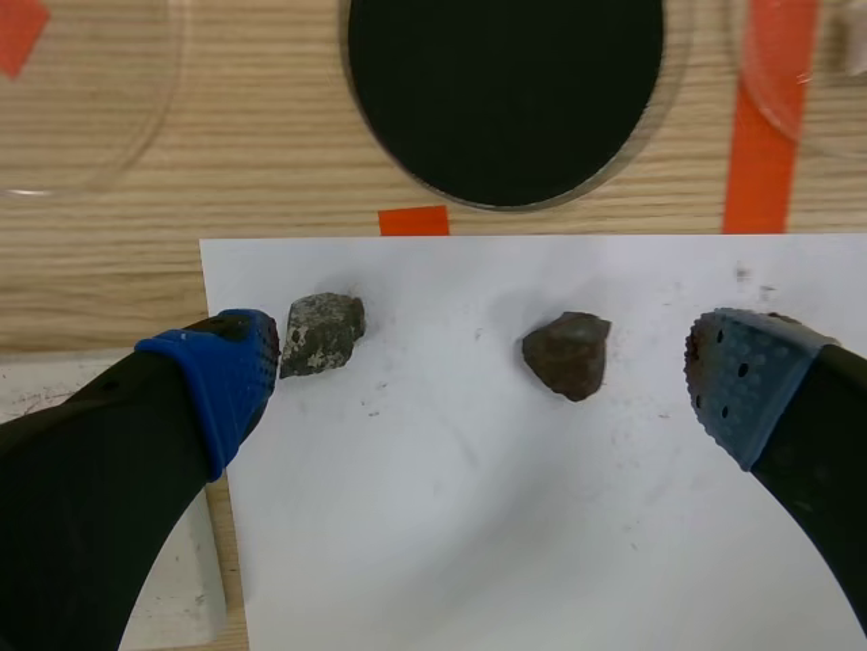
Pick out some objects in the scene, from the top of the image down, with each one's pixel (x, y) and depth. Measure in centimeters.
- orange tape strip: [779, 40]; 14.5 cm
- clear round dish: [789, 56]; 14.7 cm
- clear round dish: [96, 83]; 14.3 cm
- black round disc: [504, 103]; 14.5 cm
- clear round dish: [640, 141]; 15.2 cm
- orange tape strip: [431, 220]; 15.6 cm
- gray rock: [323, 330]; 14.2 cm
- gray rock: [568, 354]; 14.9 cm
- white paper sheet: [423, 492]; 17.9 cm

